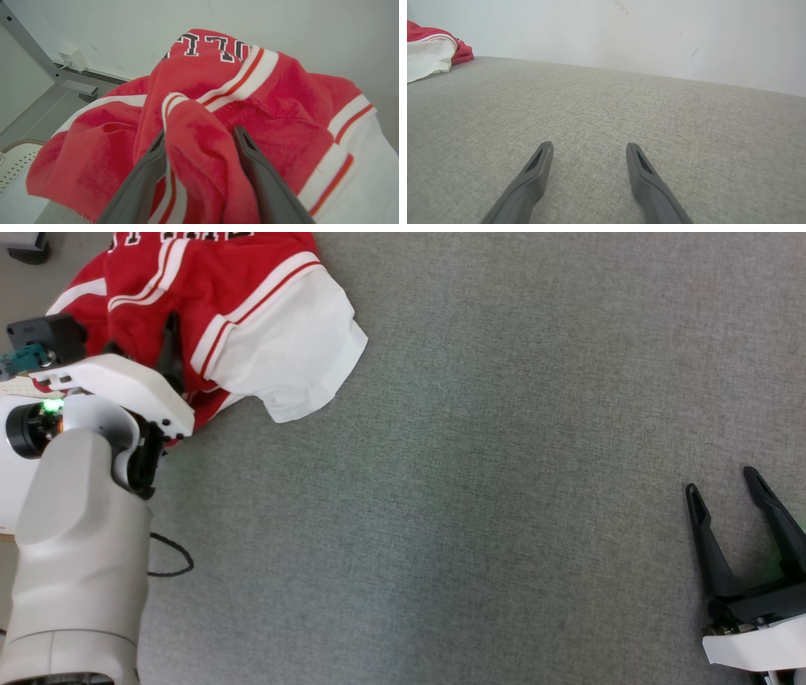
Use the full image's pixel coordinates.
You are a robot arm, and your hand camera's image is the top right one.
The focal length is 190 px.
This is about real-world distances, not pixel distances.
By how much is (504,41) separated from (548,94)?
1.836 feet

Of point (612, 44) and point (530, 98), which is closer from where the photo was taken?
point (530, 98)

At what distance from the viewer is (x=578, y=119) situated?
14.2cm

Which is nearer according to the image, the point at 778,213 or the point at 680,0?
the point at 778,213

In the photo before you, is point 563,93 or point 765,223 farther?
point 563,93

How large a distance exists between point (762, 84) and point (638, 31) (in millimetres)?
267

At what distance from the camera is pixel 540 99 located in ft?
0.569

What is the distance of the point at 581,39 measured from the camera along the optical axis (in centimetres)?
48.3

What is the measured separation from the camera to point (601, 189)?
0.093 m

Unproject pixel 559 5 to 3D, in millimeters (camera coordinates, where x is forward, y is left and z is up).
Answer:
(459, 117, 264)

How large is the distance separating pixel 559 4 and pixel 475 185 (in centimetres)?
48.0

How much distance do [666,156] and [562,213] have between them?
0.222 feet

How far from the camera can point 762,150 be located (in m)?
0.121

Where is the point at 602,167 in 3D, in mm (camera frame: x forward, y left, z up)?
(104, 2, -32)

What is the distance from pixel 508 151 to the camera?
0.111 m

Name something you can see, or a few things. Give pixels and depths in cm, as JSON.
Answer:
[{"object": "garment", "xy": [407, 56], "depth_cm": 25.6}]

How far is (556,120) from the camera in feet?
0.463

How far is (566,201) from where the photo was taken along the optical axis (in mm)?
87
